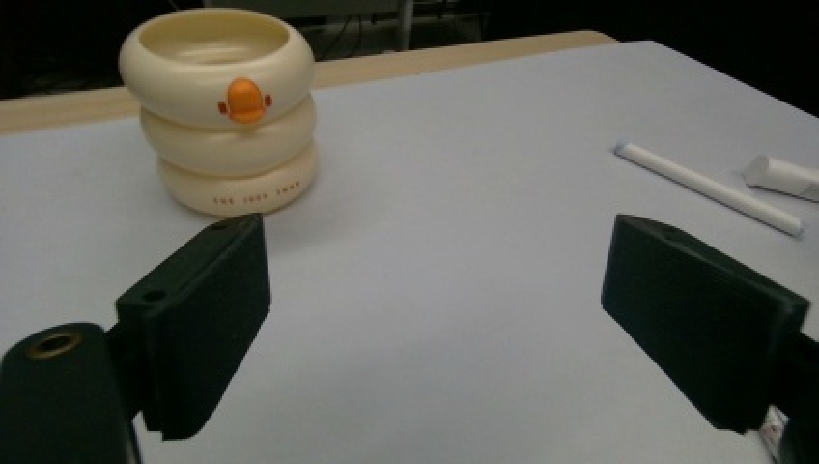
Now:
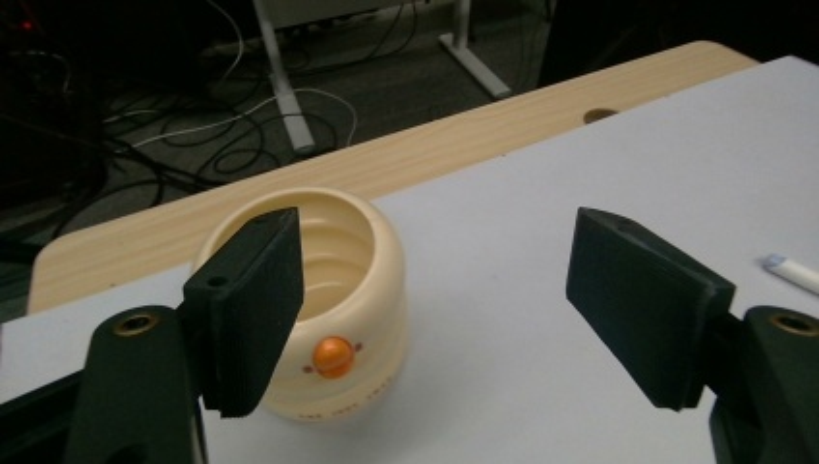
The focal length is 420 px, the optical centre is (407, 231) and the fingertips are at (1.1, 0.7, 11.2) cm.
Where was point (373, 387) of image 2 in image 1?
[284, 184]
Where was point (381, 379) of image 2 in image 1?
[291, 181]
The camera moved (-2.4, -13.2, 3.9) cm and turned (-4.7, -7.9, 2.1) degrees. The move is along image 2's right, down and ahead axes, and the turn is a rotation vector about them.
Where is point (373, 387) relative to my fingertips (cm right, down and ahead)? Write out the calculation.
Match in image 1: (284, 184)
Lens distortion: small
Corrected for the turn = (284, 184) rotated by (4.7, 7.9, -2.1) degrees = (342, 154)
Parallax in y = 154 - 387 = -233 px
Pixels from centre = 154 - 231 = -77 px
Depth = (focal length * move down - pixels from centre * move ahead) / parallax = (420 * (-13.2) - (-77) * 3.9) / (-233) = (-5544 - (-300.3)) / (-233) = -5243.7 / (-233) = 22.5 cm
Right of the camera = (x - centre x) * depth / focal length = (373 - 407) * 22.5 / 420 = -1.8 cm
Down from the camera = (y - centre y) * depth / focal length = (387 - 231) * 22.5 / 420 = 8.4 cm
From the fingertips = (right, down, depth) - fingertips = (-1.8, 8.4, 22.5) - (1.1, 0.7, 11.2) = (-2.9, 7.7, 11.3) cm
Is that point where the fingertips would close? no
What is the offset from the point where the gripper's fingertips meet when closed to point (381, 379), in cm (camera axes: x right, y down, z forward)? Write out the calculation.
Match in image 1: (291, 181)
Lens distortion: small
Corrected for the turn = (291, 181) rotated by (4.7, 7.9, -2.1) degrees = (348, 151)
Parallax in y = 151 - 379 = -228 px
Pixels from centre = 151 - 231 = -80 px
Depth = (focal length * move down - pixels from centre * move ahead) / parallax = (420 * (-13.2) - (-80) * 3.9) / (-228) = (-5544 - (-312)) / (-228) = -5232 / (-228) = 22.9 cm
Right of the camera = (x - centre x) * depth / focal length = (381 - 407) * 22.9 / 420 = -1.4 cm
Down from the camera = (y - centre y) * depth / focal length = (379 - 231) * 22.9 / 420 = 8.1 cm
From the fingertips = (right, down, depth) - fingertips = (-1.4, 8.1, 22.9) - (1.1, 0.7, 11.2) = (-2.5, 7.4, 11.7) cm
Is that point where the fingertips would close? no
